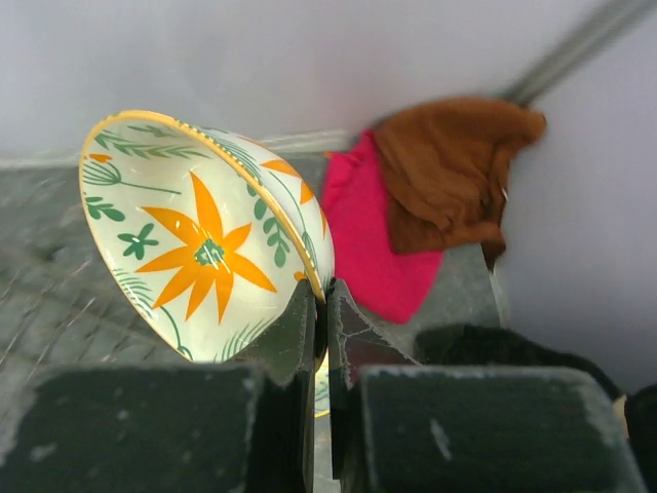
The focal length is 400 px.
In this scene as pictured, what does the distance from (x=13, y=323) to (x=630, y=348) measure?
619 mm

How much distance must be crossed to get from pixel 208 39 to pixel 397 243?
0.288 meters

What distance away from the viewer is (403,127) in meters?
0.494

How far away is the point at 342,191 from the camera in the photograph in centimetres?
49.2

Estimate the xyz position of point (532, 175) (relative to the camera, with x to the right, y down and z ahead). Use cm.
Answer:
(26.4, -9.4, 51.6)

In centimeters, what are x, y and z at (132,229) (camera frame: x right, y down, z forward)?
(-8.9, -0.8, 18.2)

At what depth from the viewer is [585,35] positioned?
0.402 m

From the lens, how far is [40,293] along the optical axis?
39.3 cm

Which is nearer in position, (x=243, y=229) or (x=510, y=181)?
(x=243, y=229)

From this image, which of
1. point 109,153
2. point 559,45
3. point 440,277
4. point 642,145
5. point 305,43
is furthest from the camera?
point 440,277

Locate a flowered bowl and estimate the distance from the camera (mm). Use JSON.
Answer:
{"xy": [196, 241], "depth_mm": 195}

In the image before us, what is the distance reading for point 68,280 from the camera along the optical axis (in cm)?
40.2

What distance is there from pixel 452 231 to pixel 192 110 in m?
0.325

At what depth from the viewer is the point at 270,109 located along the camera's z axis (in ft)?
1.416

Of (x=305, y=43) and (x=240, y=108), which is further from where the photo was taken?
(x=240, y=108)

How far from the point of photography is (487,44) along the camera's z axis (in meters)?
0.405

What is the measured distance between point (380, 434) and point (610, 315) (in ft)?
1.662

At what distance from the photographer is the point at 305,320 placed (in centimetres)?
10.1
